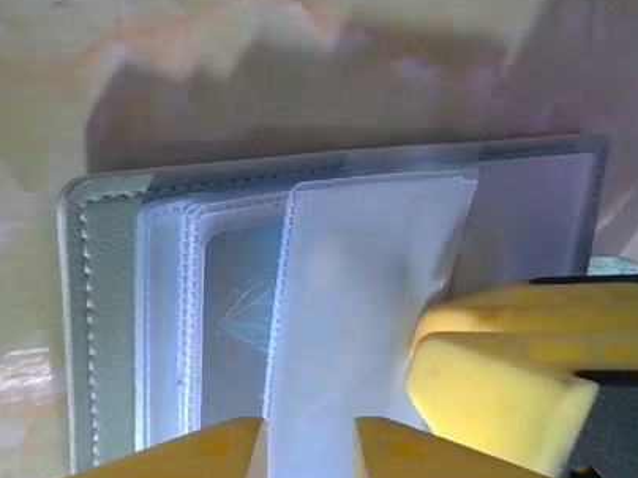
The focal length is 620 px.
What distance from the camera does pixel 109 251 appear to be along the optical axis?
105 mm

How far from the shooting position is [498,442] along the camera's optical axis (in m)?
0.119

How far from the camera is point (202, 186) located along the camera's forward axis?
108mm

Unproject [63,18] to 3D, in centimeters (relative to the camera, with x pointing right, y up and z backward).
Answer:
(-3.9, 3.4, -9.2)

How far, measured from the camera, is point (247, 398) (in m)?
0.125

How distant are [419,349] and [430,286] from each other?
0.019 meters

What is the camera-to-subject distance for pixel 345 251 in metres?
0.128

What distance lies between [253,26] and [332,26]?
0.018 m

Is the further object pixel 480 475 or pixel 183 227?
pixel 183 227

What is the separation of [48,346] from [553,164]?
0.135m

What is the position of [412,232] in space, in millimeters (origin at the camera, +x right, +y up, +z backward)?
(21, 2, -141)

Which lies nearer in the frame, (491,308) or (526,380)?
(526,380)

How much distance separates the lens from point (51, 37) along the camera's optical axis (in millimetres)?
91

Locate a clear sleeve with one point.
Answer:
(365, 311)

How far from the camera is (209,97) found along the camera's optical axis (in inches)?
4.34

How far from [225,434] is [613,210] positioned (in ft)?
0.572

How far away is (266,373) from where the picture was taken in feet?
0.411

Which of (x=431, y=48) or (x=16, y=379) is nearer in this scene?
(x=16, y=379)
